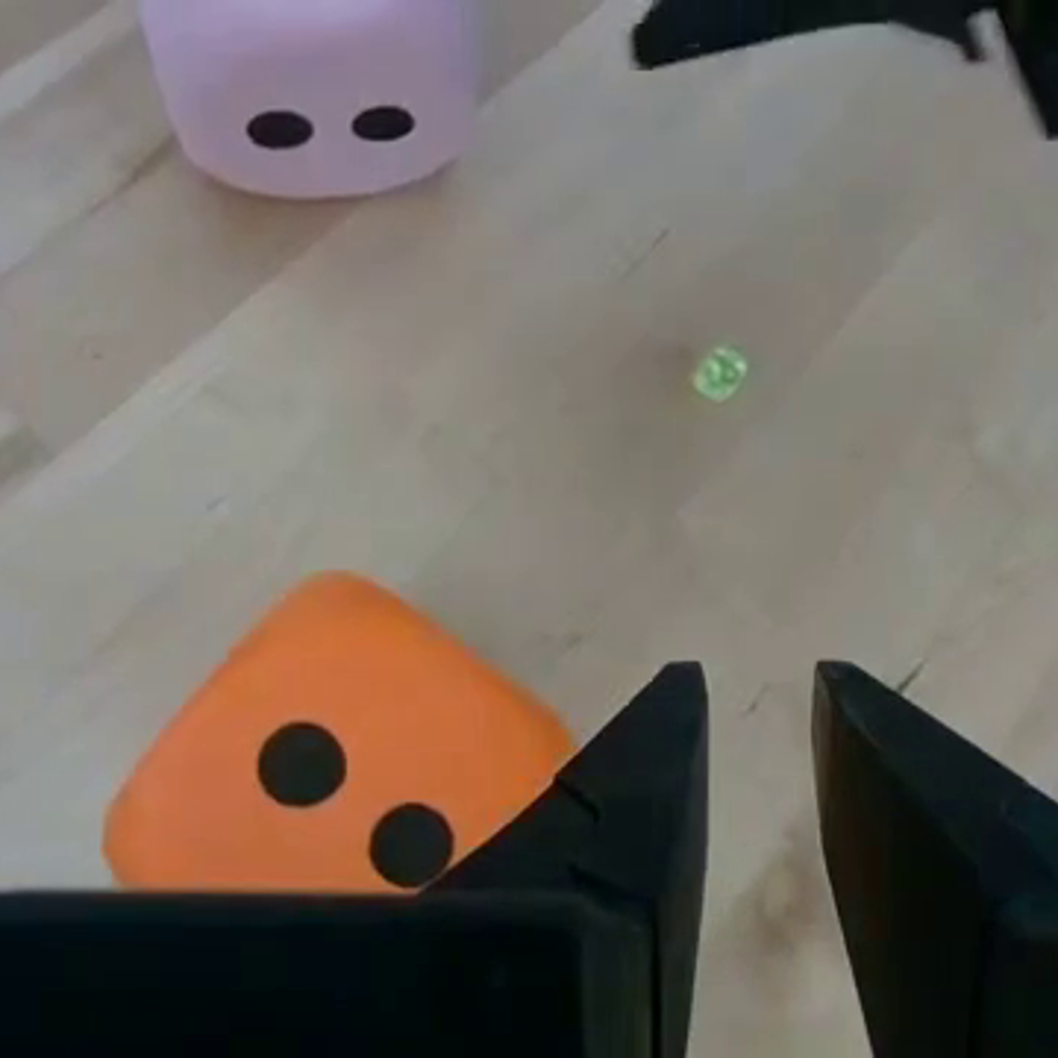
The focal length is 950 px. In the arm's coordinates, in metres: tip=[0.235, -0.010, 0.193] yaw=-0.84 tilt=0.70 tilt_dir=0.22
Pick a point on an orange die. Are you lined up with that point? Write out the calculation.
Orange die: at (315, 777)
Going straight down, the gripper lands at: (520, 743)
Gap right in the image ~ -0.041 m
Gap up in the image ~ -0.007 m
Image right, in the arm's axes = (cos(yaw), sin(yaw)) = (cos(-0.84), sin(-0.84)) = (0.667, -0.745)
Image up, in the arm's axes = (-sin(yaw), cos(yaw)) = (0.745, 0.667)
Move = gap right * image right + gap up * image up = -0.041 * (0.667, -0.745) + (-0.007) * (0.745, 0.667) = (-0.033, 0.026) m
New position = tip + move = (0.235, -0.010) + (-0.033, 0.026) = (0.202, 0.016) m
Length of the move = sqrt((-0.033)**2 + 0.026**2) = 0.042 m
Lined up (within 0.02 m)? 0.042 >= 0.02, so no
